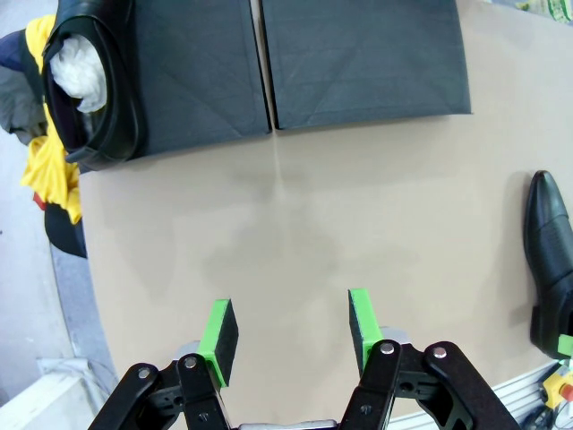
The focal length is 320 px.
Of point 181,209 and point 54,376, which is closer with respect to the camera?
point 181,209

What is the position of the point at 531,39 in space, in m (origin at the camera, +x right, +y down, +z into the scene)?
(0.394, -0.294, 0.363)

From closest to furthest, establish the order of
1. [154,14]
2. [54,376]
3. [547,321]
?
[154,14] < [547,321] < [54,376]

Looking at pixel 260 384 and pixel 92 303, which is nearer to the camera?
pixel 260 384

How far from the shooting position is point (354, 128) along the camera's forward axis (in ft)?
1.202

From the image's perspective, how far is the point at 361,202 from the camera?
37.0 centimetres

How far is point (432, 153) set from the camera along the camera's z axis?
0.369 m

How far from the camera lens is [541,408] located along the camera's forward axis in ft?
1.720

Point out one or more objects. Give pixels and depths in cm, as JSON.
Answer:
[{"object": "stand", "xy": [358, 63], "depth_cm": 29.0}]

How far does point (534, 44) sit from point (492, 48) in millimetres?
107

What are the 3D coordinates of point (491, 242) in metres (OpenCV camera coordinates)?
(0.268, 0.029, 0.376)

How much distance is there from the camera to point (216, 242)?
36.9 centimetres

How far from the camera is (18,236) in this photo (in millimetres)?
1250

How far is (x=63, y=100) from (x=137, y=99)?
2.99 inches

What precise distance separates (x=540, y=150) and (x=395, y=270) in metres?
0.293

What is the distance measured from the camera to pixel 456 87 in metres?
0.298

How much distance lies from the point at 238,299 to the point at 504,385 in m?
0.605

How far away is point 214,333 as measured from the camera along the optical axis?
11.8 centimetres
